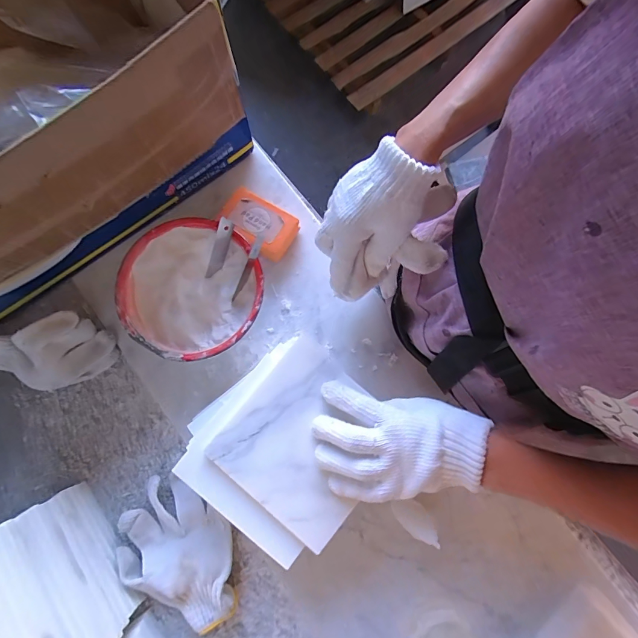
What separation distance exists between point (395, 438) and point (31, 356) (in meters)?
0.400

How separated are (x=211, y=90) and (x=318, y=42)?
1.136m

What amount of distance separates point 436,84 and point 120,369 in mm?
1358

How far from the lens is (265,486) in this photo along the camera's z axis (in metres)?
0.351

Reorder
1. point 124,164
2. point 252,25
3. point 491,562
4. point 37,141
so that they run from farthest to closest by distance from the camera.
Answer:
1. point 252,25
2. point 491,562
3. point 124,164
4. point 37,141

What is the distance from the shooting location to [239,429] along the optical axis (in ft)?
1.181

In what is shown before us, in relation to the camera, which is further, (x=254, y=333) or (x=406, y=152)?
(x=254, y=333)

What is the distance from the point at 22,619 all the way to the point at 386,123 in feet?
4.532

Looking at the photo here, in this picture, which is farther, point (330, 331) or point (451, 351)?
point (330, 331)

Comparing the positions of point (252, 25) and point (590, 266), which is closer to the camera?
point (590, 266)

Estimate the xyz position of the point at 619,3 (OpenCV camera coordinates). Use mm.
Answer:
(132, -138, 155)

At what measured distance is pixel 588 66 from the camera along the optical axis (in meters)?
0.165

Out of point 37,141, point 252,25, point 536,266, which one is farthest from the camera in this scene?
point 252,25

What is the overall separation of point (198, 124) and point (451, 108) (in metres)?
0.258

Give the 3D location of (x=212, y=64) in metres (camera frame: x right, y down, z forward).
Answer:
(-0.102, -0.244, 0.338)

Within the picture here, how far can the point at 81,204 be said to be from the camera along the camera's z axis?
1.169 feet

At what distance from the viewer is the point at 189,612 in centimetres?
38.7

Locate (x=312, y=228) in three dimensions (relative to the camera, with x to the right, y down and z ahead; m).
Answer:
(-0.009, -0.123, 0.479)

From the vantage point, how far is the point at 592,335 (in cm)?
18.1

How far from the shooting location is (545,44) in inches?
11.14

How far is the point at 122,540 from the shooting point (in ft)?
1.368

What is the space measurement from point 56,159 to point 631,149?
0.387 meters

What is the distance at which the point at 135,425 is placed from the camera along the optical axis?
17.42 inches
